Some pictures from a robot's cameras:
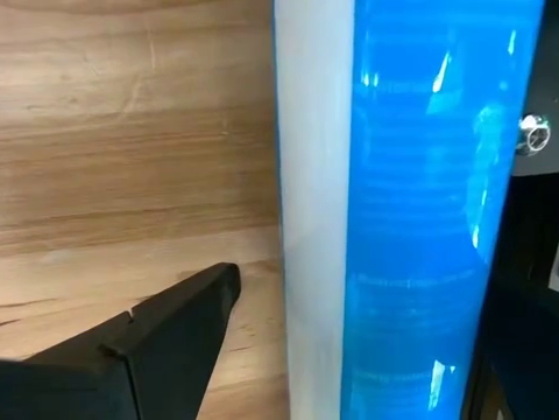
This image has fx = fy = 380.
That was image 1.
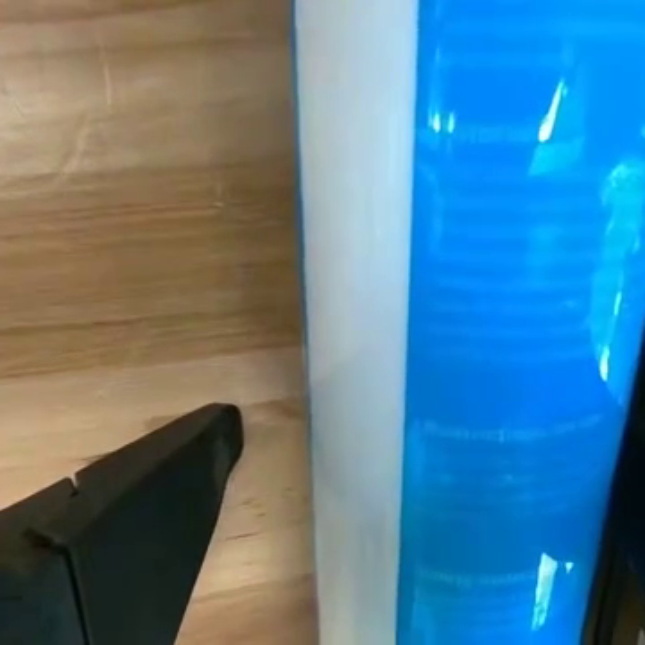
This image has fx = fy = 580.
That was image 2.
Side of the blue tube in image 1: right.
